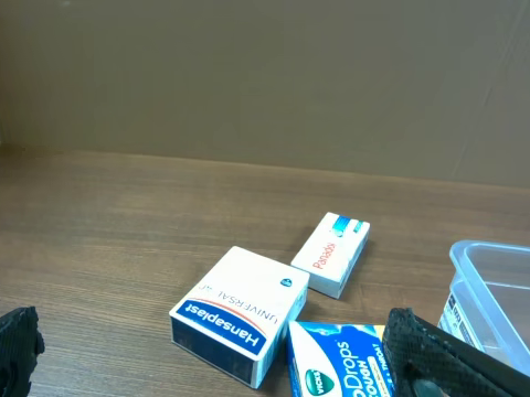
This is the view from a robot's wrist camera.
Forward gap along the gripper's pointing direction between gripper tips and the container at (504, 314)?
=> ~8 centimeters
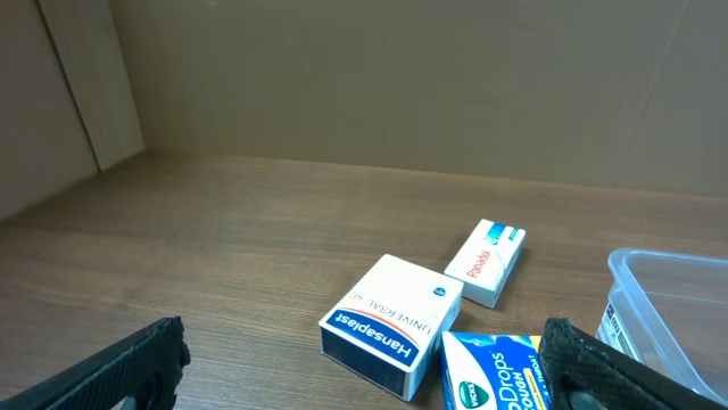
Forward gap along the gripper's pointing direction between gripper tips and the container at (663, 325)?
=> ~7 centimeters
